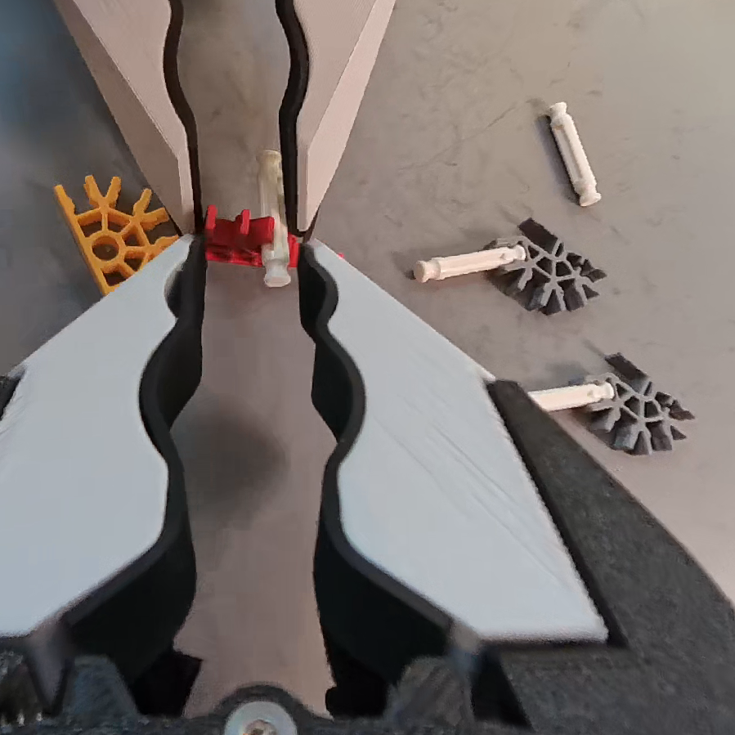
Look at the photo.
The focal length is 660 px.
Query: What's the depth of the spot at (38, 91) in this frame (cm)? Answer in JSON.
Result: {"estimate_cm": 15.1}
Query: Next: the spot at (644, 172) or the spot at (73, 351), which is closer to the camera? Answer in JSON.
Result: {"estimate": "spot at (73, 351)"}
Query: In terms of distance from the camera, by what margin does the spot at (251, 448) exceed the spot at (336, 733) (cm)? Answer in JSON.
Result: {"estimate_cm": 10.3}
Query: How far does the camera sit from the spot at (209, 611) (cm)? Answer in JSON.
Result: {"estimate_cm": 14.7}
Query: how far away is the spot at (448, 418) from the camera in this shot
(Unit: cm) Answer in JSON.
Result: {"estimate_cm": 9.3}
